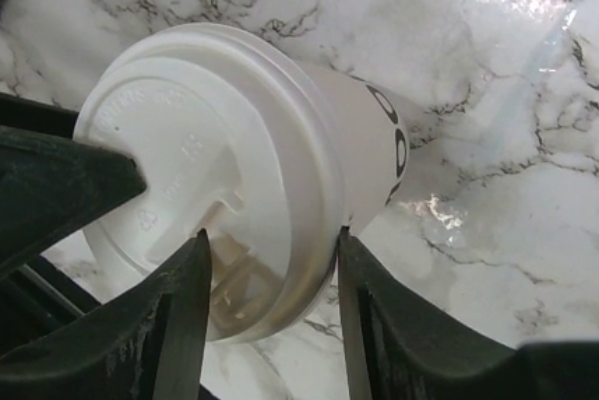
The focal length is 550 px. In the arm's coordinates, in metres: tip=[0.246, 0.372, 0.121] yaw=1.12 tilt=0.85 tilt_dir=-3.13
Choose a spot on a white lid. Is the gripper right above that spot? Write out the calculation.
White lid: pixel (226, 127)
Spot straight below the gripper: (274, 251)
Offset right in the picture ~ -0.008 m
Offset up in the picture ~ 0.034 m
Picture right, in the arm's axes = (cos(yaw), sin(yaw)) = (cos(1.12), sin(1.12)) = (0.436, 0.900)
Picture up, in the arm's axes = (-sin(yaw), cos(yaw)) = (-0.900, 0.436)
Move = offset right * picture right + offset up * picture up = -0.008 * (0.436, 0.900) + 0.034 * (-0.900, 0.436) = (-0.034, 0.008) m
New position = tip + move = (0.246, 0.372) + (-0.034, 0.008) = (0.212, 0.380) m
Distance to move = sqrt((-0.034)**2 + 0.008**2) = 0.035 m
Lined up (within 0.02 m)? 0.035 >= 0.02, so no
